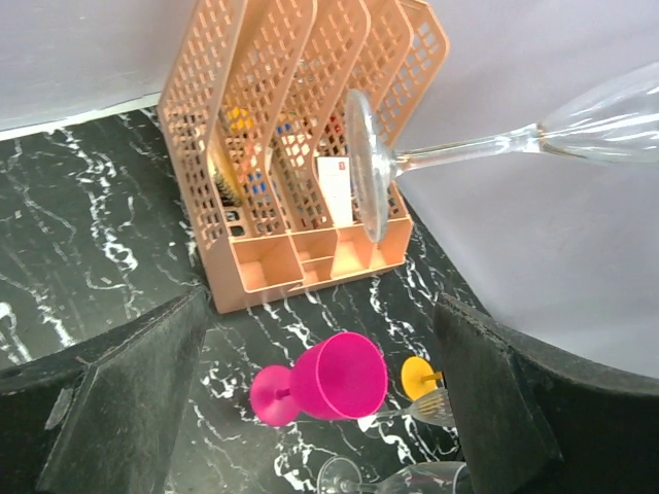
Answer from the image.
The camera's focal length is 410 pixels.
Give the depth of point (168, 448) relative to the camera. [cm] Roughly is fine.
Maybe 11 cm.
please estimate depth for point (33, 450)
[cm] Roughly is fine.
Looks like 6 cm.
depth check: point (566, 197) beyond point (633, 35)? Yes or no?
Yes
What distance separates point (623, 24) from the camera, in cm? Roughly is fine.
It's 56 cm away.
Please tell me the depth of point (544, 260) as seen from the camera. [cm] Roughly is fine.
The depth is 76 cm.
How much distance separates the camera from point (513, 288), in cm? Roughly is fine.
I'd estimate 82 cm.
